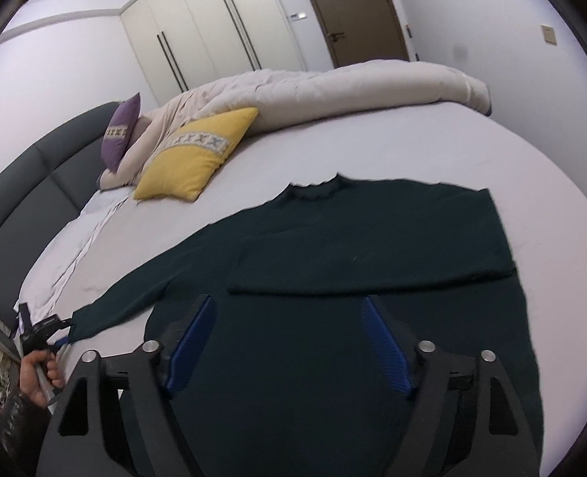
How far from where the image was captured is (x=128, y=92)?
1.975 meters

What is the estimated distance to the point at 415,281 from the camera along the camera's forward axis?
19.9 cm

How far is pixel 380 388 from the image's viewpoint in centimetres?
14.2

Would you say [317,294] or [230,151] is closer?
[317,294]

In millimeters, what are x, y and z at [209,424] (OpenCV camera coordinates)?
(-73, 162, 147)

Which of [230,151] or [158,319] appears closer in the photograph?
[158,319]

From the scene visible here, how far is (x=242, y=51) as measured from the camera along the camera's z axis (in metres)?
2.119

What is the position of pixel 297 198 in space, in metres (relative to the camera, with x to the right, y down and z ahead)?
(0.007, -0.080, 0.471)

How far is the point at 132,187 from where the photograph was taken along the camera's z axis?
1.194 meters

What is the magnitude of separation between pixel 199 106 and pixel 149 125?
40.7 cm

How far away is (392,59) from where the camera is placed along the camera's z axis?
1.768 meters

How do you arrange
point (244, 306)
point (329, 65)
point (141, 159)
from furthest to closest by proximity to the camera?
1. point (329, 65)
2. point (141, 159)
3. point (244, 306)

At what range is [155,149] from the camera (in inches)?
49.27

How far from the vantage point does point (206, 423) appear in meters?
0.147

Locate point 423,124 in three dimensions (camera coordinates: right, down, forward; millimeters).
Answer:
(382, -336, 555)

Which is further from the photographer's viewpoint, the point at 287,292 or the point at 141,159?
the point at 141,159

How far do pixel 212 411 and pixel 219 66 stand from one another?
3.216m

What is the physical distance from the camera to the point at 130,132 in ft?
3.885

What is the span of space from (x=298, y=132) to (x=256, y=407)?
33.25 inches

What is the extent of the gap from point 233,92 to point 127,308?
101.2 centimetres

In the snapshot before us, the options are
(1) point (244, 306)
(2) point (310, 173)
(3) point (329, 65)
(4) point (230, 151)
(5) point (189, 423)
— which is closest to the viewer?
(5) point (189, 423)

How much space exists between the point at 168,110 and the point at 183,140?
758 millimetres

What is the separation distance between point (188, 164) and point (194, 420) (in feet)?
2.697
